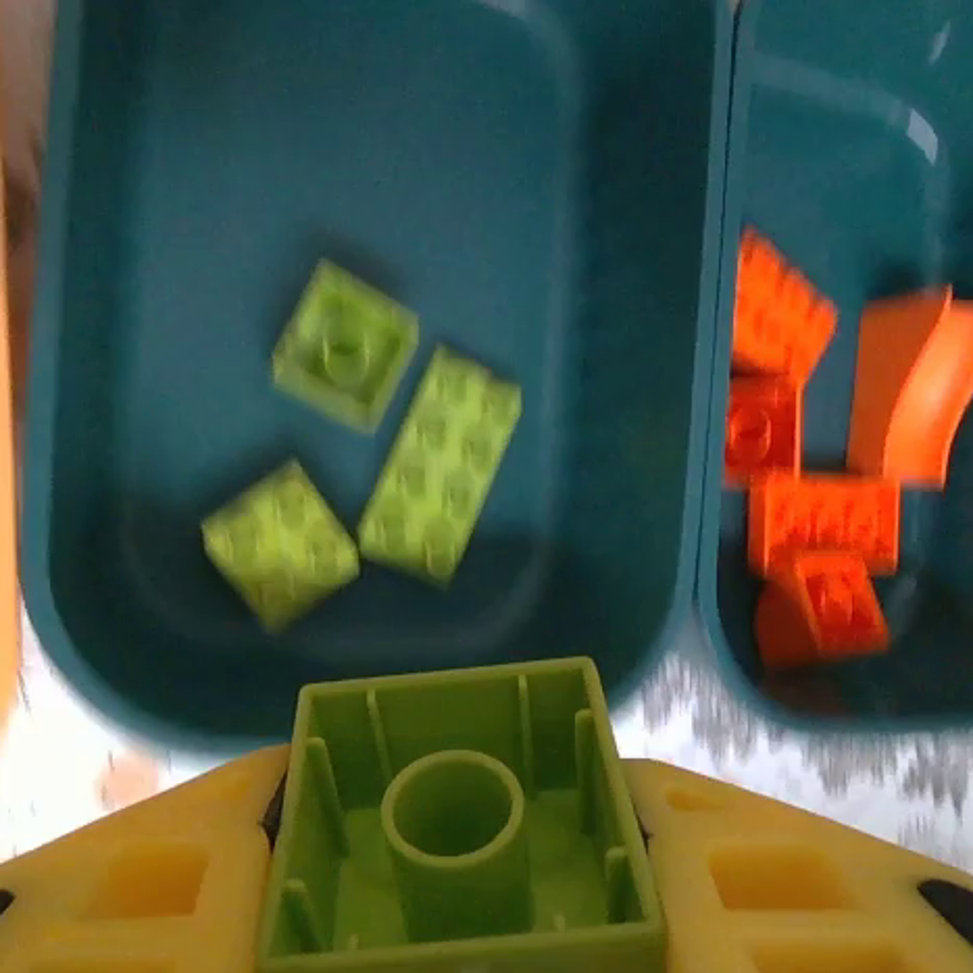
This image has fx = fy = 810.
What distance is the small lime-green brick located at <444, 459> from the camera at? In cm, please. Just the number. 25.0
Can I get the width of the small lime-green brick located at <444, 459>? In cm, please. Just the number. 3.3
Quick check: the lime green square plastic brick located at <278, 540> wider than 1 cm? Reply YES or NO. YES
